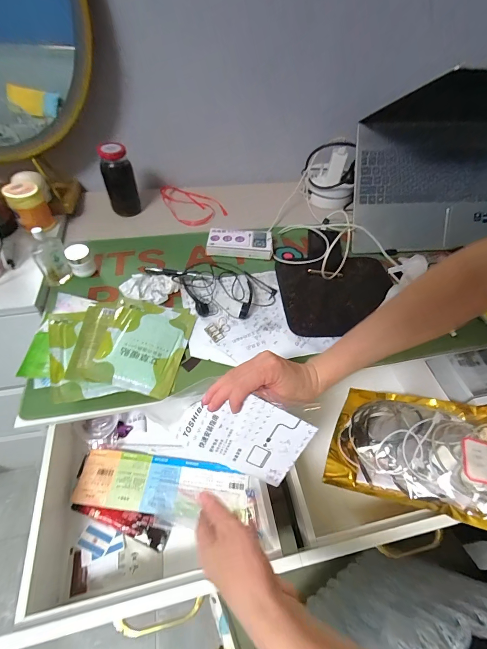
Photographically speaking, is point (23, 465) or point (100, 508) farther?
point (23, 465)

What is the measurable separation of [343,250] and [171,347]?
420 mm

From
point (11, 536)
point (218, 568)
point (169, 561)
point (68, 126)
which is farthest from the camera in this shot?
point (11, 536)

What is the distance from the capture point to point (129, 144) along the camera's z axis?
654mm

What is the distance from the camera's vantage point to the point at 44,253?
520 mm

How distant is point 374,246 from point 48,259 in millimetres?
644

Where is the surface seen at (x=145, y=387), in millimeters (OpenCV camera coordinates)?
(-140, 90, 432)

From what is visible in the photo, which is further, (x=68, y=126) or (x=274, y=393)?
(x=68, y=126)

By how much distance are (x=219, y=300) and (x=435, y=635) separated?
48.5 cm

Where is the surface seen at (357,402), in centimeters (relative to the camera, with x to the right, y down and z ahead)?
(20.5, 14.0, 54.4)

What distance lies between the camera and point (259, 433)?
35.4 cm

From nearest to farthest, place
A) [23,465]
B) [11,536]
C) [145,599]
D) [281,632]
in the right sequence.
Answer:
1. [281,632]
2. [145,599]
3. [11,536]
4. [23,465]

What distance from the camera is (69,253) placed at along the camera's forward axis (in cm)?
55.1

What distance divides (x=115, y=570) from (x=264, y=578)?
0.29m

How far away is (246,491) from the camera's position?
1.527 ft

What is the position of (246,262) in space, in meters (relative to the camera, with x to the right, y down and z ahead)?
(0.006, -0.130, 0.639)

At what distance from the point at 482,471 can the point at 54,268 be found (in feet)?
2.37

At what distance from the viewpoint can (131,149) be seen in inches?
26.41

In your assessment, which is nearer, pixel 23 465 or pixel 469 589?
pixel 469 589

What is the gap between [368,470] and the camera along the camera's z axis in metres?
0.46

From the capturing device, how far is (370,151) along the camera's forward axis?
1.968 ft

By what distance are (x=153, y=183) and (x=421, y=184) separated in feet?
2.13

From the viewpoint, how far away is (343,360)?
1.188 ft
